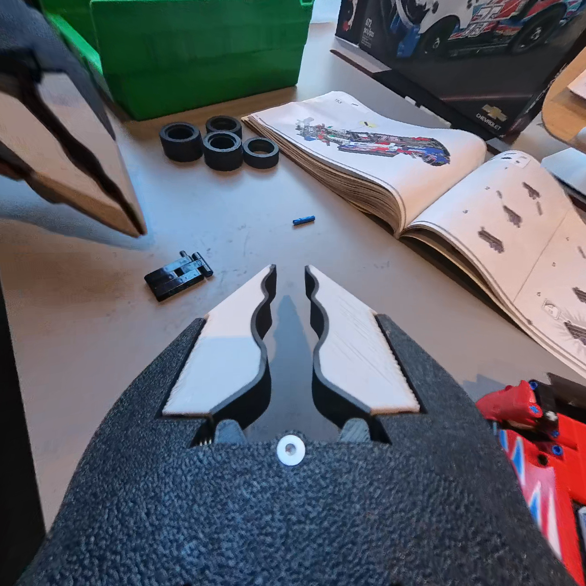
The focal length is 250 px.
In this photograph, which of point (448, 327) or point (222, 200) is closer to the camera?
point (448, 327)

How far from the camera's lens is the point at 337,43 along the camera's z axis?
0.540 meters

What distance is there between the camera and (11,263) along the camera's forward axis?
193 mm

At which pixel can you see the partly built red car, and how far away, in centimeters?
(545, 450), 13.0 centimeters

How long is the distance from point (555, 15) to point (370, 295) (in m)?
0.440

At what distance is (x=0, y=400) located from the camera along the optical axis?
14.9 cm

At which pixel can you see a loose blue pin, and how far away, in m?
(303, 220), 0.248 m

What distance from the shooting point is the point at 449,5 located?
0.387m

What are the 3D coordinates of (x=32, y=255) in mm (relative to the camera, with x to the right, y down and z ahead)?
(-211, -30, 199)

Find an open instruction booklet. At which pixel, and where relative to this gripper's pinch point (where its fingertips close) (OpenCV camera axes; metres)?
(412, 177), offset (0.121, -0.102, 0.095)

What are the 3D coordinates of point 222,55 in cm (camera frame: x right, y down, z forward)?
(-8.9, -30.0, 31.0)

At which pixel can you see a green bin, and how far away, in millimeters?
(203, 54), 296 millimeters

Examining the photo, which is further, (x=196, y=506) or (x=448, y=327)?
(x=448, y=327)

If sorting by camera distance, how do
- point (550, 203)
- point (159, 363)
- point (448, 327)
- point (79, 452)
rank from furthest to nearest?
1. point (550, 203)
2. point (448, 327)
3. point (79, 452)
4. point (159, 363)

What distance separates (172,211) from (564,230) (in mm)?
417

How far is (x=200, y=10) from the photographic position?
264 mm

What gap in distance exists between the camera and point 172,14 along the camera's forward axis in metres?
0.253

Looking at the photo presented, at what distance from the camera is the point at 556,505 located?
0.111 m

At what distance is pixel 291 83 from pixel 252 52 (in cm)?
9.0

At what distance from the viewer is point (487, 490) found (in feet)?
0.162

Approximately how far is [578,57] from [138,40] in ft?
1.558
